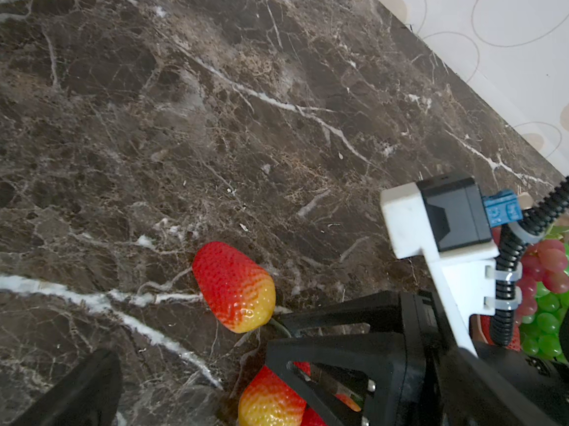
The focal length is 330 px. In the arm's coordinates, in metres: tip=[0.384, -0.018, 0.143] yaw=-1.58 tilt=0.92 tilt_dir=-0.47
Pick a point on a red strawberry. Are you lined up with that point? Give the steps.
Red strawberry: at (236, 286)
Going straight down, the gripper lands at: (166, 334)
Gap right in the image ≈ 0.032 m
Gap up in the image ≈ 0.026 m
Image right, in the arm's axes = (cos(yaw), sin(yaw)) = (cos(-1.58), sin(-1.58)) = (-0.009, -1.000)
Image up, in the arm's axes = (-sin(yaw), cos(yaw)) = (1.000, -0.009)
Move = gap right × image right + gap up × image up = 0.032 × (-0.009, -1.000) + 0.026 × (1.000, -0.009) = (0.026, -0.032) m
Goal = tip + move = (0.384, -0.018) + (0.026, -0.032) = (0.410, -0.050) m
Distance to move = √(0.026² + (-0.032)²) = 0.041 m
Lined up (within 0.02 m)? 0.041 ≥ 0.02, so no
